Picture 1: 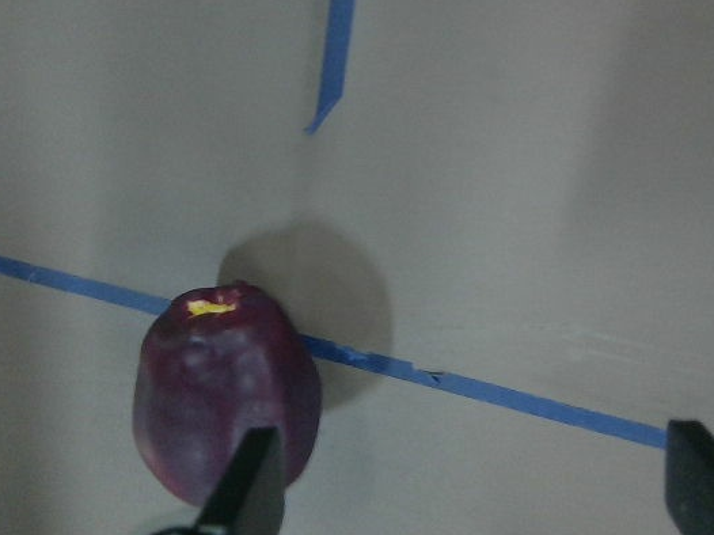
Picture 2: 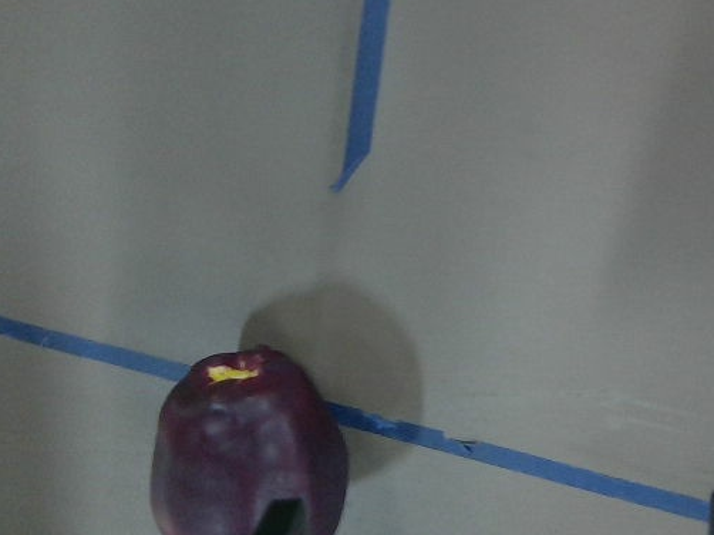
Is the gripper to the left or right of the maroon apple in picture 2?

right

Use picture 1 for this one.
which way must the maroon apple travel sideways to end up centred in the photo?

right

